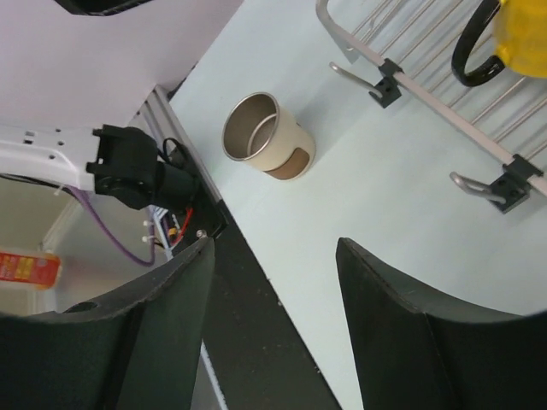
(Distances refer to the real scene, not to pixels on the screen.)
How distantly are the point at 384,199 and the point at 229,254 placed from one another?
206mm

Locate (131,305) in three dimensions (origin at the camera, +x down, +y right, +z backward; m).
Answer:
(0.022, -0.033, -0.075)

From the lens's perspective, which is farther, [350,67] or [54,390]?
[350,67]

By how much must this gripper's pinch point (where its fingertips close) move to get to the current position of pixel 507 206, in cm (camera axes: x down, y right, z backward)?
(-1.8, 15.2, -6.8)

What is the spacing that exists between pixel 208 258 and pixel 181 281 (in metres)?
0.04

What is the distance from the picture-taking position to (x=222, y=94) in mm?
542

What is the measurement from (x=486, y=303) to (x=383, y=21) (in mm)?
318

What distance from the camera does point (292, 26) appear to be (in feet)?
1.58

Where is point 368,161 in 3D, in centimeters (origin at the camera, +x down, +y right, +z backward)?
(-4.7, 9.4, -34.5)

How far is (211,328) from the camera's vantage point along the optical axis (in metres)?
0.41

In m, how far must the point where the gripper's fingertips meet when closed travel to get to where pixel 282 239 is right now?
0.24

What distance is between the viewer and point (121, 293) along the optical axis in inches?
3.41

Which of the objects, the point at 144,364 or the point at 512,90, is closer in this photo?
the point at 144,364

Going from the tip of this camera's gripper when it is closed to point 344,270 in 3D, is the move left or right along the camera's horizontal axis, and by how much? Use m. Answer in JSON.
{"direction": "right", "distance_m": 0.028}

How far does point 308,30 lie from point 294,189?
0.23 metres

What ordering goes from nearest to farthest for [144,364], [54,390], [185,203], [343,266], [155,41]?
[54,390] < [144,364] < [343,266] < [185,203] < [155,41]

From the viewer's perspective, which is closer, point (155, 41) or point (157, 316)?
point (157, 316)

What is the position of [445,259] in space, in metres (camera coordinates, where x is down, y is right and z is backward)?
(0.043, 0.139, -0.275)

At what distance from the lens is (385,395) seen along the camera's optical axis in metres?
0.08

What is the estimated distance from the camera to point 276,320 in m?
0.36

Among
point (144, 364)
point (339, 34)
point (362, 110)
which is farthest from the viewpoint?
point (362, 110)

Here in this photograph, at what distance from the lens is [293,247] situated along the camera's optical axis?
14.70 inches

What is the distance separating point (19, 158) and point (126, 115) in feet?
1.24

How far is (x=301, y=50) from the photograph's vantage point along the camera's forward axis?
0.45 m

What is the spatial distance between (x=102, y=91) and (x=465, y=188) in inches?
26.86

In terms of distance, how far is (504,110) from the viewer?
27.8 cm

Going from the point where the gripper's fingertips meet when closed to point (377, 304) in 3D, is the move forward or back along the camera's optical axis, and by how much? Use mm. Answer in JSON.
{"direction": "back", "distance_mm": 60}
